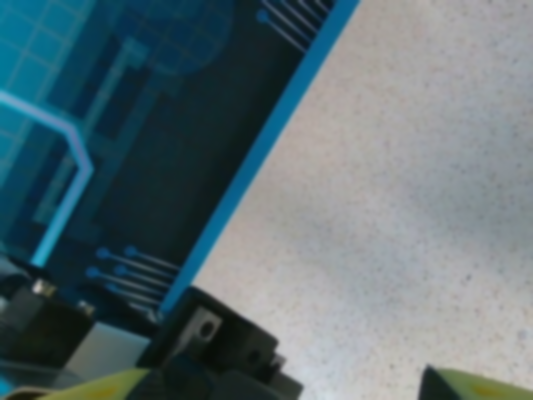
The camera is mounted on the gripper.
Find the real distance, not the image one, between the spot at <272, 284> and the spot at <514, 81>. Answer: A straight line from the spot at <272, 284> to the spot at <514, 81> would be 0.348m long.
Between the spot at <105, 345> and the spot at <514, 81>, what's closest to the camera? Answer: Of the spot at <105, 345> and the spot at <514, 81>, the lower depth value goes to the spot at <105, 345>.
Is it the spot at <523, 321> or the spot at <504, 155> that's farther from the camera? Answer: In this photo, of the spot at <523, 321> and the spot at <504, 155>, the more distant one is the spot at <504, 155>.
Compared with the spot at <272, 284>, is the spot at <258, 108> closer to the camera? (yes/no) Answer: No.
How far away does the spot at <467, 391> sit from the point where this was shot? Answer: The photo places the spot at <467, 391> at a depth of 0.073m.
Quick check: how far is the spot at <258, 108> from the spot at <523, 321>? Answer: Measured in 3D, the distance from the spot at <258, 108> to the spot at <523, 321> is 0.534m.
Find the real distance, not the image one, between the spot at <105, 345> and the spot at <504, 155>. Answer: The estimated distance from the spot at <504, 155> to the spot at <105, 345> is 0.373m.
